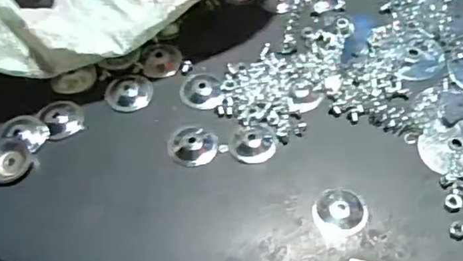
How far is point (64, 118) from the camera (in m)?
0.370
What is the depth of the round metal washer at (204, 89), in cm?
37.6
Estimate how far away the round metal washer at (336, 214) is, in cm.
32.5
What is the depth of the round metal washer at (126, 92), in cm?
38.1
